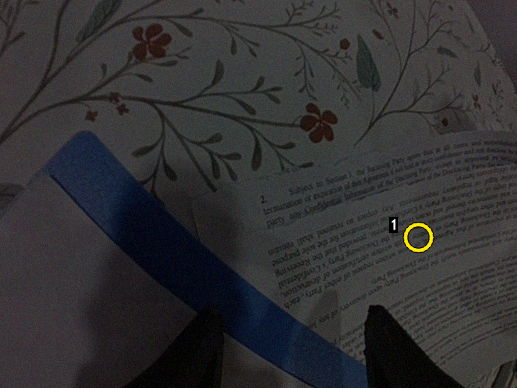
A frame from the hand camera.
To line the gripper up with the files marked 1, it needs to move 2.3 inches right.
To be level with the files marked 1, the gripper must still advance 2.0 inches.
